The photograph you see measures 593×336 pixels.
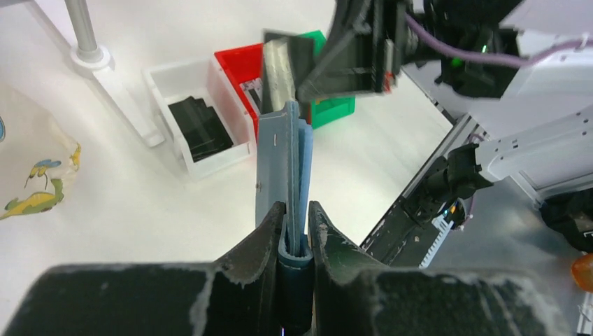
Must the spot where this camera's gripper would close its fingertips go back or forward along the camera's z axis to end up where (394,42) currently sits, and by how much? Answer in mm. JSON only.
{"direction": "forward", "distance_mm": 135}

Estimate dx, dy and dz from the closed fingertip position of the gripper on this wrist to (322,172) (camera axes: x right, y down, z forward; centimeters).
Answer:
(4.2, -1.2, 44.2)

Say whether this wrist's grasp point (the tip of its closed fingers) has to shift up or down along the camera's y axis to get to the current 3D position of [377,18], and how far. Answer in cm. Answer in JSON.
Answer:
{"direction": "up", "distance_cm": 15.7}

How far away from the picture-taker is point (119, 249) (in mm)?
421

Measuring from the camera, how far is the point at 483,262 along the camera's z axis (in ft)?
2.150

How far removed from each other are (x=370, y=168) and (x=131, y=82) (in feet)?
1.575

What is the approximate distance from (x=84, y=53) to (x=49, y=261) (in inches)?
12.21

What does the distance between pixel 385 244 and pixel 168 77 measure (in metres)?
0.488

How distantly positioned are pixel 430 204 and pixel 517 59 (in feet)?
1.224

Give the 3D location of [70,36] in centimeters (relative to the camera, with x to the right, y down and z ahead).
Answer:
(-38.6, -22.1, 50.0)

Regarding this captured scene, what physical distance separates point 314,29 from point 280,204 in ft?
2.319

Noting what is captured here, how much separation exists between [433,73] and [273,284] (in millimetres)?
916

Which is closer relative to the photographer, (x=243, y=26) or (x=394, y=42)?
(x=394, y=42)

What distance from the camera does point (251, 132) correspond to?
0.498 m

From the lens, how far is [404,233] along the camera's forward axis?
0.607 meters

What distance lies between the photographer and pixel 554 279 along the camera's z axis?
71.8 cm

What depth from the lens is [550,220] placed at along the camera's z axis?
767 millimetres

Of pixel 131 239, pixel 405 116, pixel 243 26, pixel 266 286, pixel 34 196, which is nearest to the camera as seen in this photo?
pixel 266 286

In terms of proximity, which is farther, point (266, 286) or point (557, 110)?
point (557, 110)

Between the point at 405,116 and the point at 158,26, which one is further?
the point at 405,116

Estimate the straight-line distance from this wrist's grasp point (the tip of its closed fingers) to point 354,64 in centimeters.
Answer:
19.7

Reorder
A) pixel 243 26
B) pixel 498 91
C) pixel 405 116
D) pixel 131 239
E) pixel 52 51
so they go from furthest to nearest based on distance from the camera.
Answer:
pixel 405 116 > pixel 243 26 > pixel 52 51 > pixel 131 239 > pixel 498 91

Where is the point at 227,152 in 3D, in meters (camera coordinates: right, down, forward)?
(-0.119, -0.026, 0.490)

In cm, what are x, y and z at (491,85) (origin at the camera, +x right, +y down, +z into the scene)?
(21.9, -9.6, 34.5)

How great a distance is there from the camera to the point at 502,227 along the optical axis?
722mm

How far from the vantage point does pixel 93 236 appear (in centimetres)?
41.6

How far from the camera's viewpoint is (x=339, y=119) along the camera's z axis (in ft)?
2.167
